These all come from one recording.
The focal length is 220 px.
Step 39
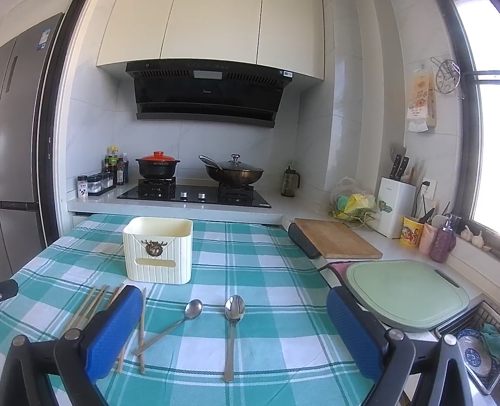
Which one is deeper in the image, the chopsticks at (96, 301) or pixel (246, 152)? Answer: Pixel (246, 152)
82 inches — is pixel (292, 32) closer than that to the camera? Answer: Yes
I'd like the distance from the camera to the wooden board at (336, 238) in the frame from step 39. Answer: 27.4 inches
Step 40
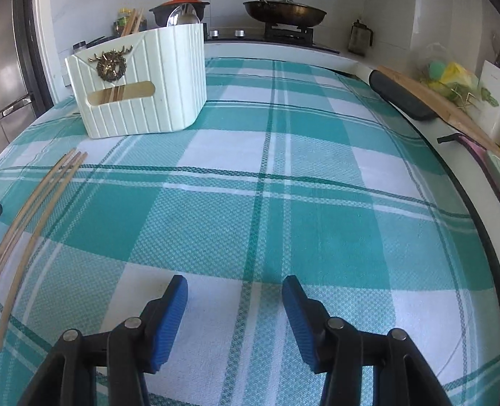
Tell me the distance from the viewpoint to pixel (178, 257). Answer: 5.2 inches
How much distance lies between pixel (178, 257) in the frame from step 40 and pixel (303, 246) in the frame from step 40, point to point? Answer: 3.2 inches
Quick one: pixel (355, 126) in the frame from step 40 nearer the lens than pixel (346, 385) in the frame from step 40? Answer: No
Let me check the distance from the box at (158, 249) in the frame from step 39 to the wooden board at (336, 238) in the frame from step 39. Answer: 21.5 inches
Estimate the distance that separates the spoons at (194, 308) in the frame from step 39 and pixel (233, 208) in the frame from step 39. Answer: 24.7 inches
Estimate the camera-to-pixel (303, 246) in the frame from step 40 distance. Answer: 5.7 inches
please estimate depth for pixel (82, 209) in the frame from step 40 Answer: 6.1 inches
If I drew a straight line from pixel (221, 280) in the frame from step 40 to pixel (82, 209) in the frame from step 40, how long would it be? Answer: 5.5 inches
